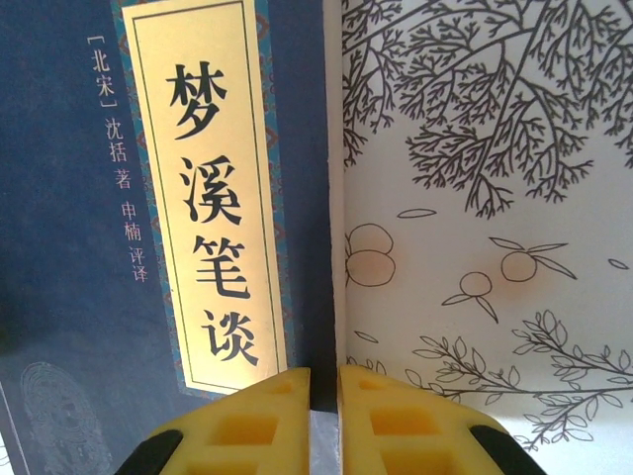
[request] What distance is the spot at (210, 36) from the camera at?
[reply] 75 millimeters
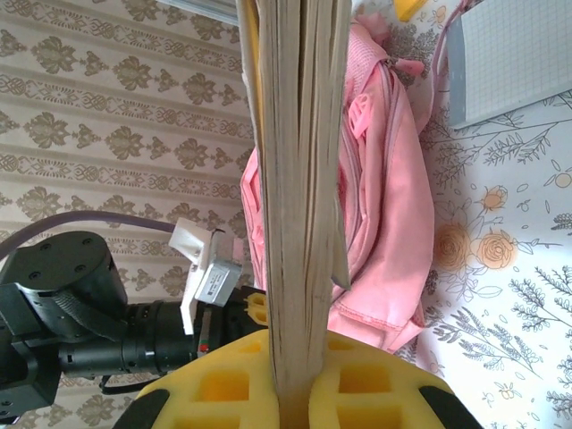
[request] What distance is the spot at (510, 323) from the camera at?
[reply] 240 millimeters
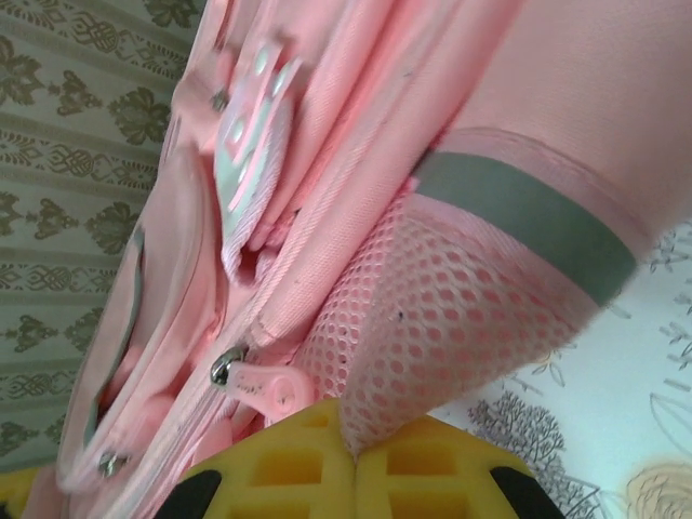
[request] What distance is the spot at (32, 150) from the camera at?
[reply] 444 millimeters
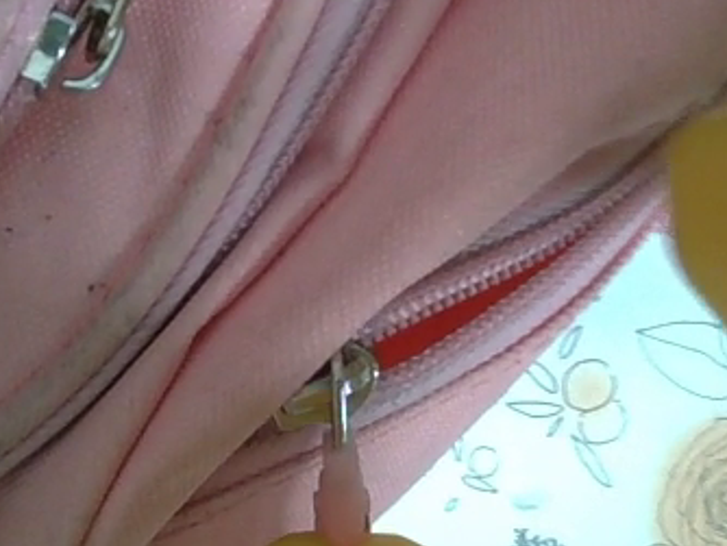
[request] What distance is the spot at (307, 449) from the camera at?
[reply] 115 millimeters
